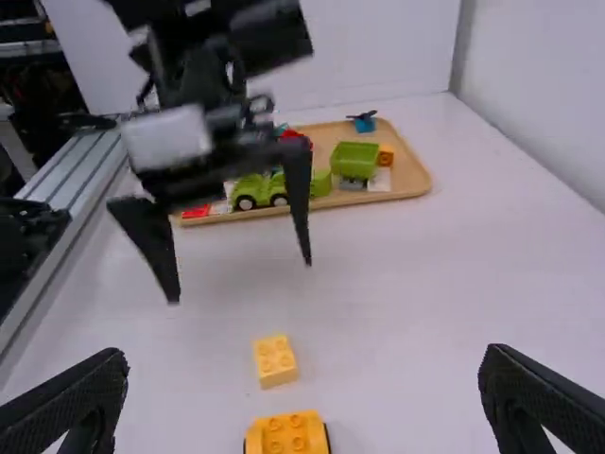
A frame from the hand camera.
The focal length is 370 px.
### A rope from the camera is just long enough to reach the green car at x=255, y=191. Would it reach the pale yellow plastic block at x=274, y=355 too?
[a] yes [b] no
a

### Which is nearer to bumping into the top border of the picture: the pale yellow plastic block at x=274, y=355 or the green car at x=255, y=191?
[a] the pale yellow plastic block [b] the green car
b

